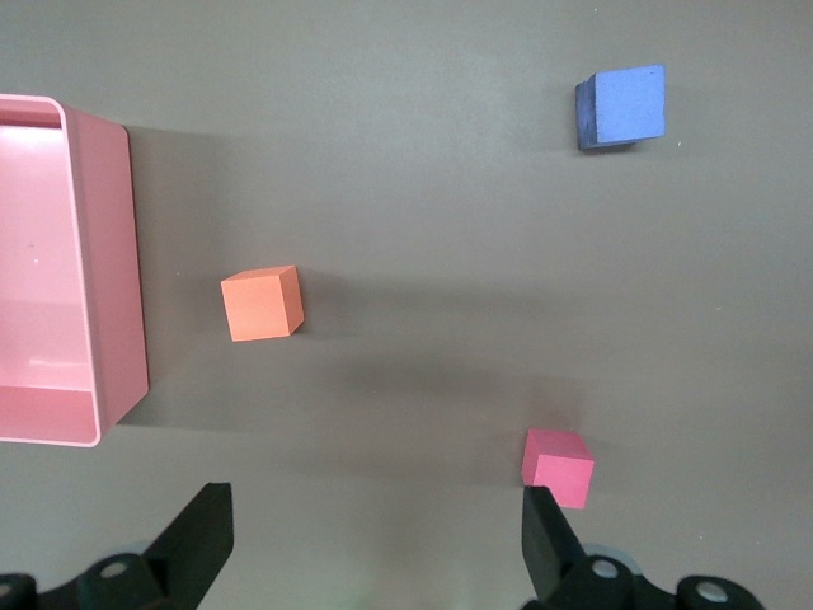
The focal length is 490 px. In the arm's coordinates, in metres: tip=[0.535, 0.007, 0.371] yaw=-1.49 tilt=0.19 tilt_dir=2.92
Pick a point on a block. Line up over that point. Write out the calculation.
Block: pixel (623, 102)
Going straight down, the gripper lands at: (420, 274)
Error right in the image ≈ 0.181 m
Error up in the image ≈ 0.162 m
Image right, in the arm's axes = (cos(yaw), sin(yaw)) = (cos(-1.49), sin(-1.49)) = (0.081, -0.997)
Image up, in the arm's axes = (-sin(yaw), cos(yaw)) = (0.997, 0.081)
Move = error right × image right + error up × image up = 0.181 × (0.081, -0.997) + 0.162 × (0.997, 0.081) = (0.176, -0.167) m
Target = tip + move = (0.535, 0.007) + (0.176, -0.167) = (0.711, -0.160) m
Length of the move = √(0.176² + (-0.167)²) = 0.243 m
Lined up already (within 0.02 m)? 0.243 ≥ 0.02, so no
